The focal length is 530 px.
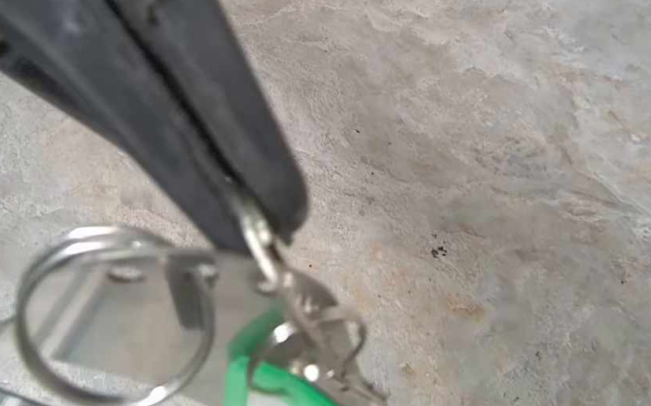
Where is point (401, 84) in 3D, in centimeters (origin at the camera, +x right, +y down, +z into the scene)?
(6.5, -9.7, 47.2)

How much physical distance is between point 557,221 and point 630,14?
26.2 centimetres

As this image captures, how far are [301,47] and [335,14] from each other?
2.19 inches

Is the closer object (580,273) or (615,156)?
(580,273)

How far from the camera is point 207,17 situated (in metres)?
0.055

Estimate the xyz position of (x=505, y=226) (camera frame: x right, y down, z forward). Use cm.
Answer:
(13.3, 1.7, 41.0)

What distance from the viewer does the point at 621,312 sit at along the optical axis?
38.4cm

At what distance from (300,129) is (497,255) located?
6.99 inches

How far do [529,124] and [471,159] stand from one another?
68 mm

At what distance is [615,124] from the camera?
47.0 cm

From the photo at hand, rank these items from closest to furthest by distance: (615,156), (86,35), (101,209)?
1. (86,35)
2. (101,209)
3. (615,156)

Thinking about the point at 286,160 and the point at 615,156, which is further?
the point at 615,156

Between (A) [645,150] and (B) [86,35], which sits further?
(A) [645,150]

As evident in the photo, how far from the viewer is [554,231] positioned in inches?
16.22

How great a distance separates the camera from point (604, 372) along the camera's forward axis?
1.192ft

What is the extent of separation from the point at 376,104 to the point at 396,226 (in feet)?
0.366

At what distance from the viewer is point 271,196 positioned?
2.34 inches

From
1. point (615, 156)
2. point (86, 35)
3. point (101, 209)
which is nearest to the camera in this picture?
point (86, 35)

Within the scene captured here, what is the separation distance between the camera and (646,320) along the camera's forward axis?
38.3cm

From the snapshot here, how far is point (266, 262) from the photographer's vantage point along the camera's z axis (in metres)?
0.062

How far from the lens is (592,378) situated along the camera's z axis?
14.17 inches

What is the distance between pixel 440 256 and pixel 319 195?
0.098 m

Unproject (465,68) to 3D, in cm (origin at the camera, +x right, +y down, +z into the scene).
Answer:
(12.6, -11.4, 48.8)
